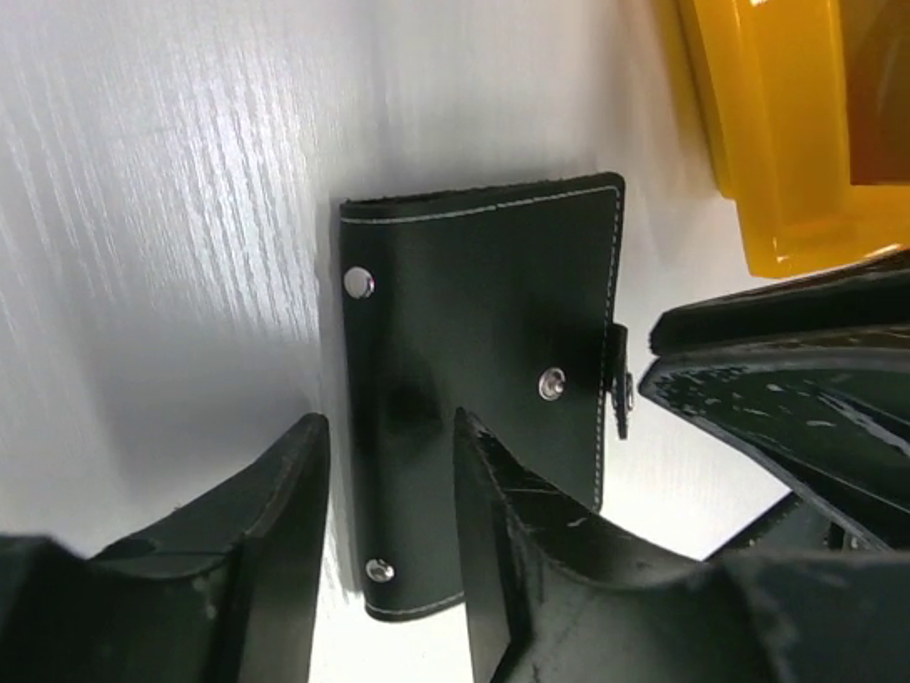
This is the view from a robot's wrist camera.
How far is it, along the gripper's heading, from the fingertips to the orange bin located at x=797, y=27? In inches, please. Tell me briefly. Around 3.0 in to go.
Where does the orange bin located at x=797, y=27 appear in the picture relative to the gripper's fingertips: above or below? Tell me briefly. The orange bin located at x=797, y=27 appears above the gripper's fingertips in the picture.
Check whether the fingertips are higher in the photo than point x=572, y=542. Yes.
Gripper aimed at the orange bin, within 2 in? No
